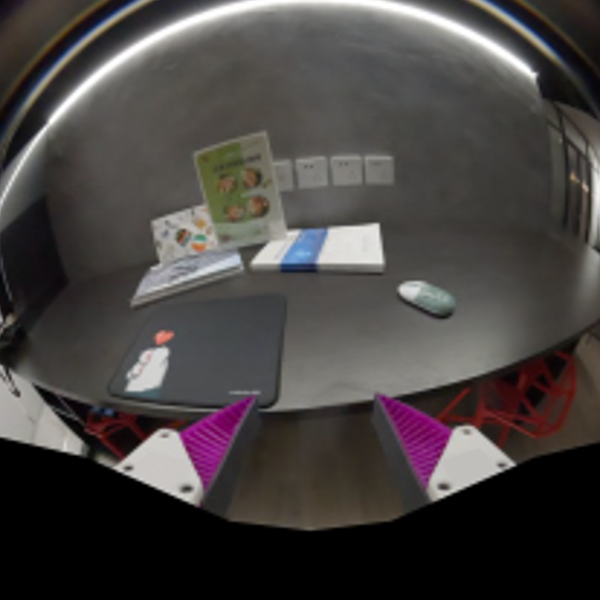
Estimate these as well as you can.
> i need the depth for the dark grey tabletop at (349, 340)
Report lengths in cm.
36 cm.
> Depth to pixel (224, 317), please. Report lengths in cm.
44 cm.
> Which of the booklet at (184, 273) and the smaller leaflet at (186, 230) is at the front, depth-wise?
The booklet.
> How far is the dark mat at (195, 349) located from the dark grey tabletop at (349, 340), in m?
0.24 m.
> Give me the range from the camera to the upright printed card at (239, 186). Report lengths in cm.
62 cm.
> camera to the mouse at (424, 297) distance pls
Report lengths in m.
0.39 m.
